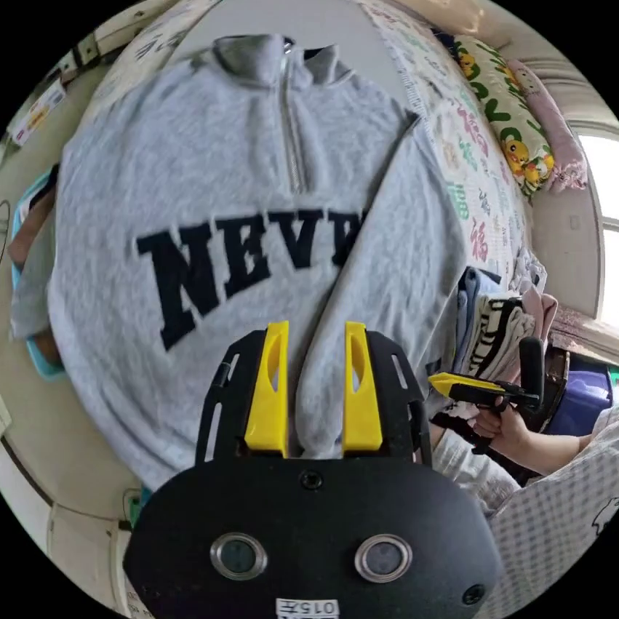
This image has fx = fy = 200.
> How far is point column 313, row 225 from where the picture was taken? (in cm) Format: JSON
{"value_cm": 23.2}
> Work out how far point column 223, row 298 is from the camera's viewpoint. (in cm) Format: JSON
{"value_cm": 20.7}
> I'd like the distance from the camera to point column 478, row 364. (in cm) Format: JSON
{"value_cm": 36.8}
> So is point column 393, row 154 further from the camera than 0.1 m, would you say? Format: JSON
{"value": true}
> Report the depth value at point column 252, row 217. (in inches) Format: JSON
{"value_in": 8.1}
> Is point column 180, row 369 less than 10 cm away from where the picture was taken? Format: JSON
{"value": false}
